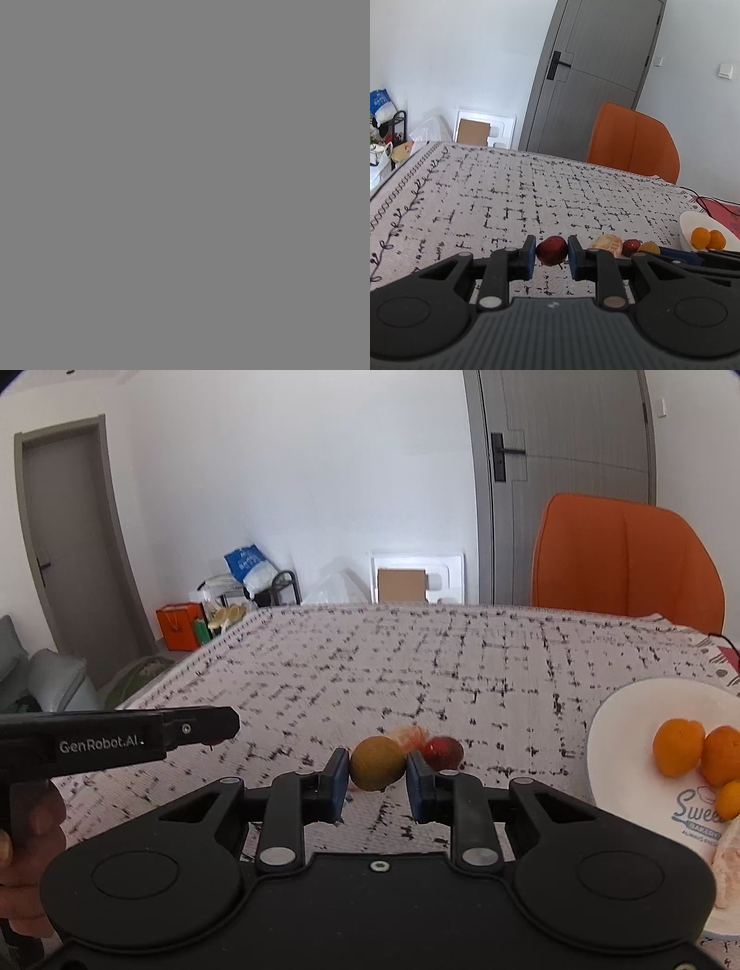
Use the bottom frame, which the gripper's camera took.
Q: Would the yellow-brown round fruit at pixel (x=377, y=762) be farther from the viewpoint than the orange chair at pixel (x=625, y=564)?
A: no
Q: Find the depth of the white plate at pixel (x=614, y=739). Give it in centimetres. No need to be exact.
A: I'd estimate 18 cm.
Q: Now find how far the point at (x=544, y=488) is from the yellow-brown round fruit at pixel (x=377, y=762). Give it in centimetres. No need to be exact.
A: It's about 159 cm.
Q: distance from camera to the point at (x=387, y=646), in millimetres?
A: Roughly 367 mm from the viewpoint.
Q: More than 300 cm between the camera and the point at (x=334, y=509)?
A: no
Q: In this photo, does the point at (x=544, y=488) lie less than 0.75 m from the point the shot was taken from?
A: no
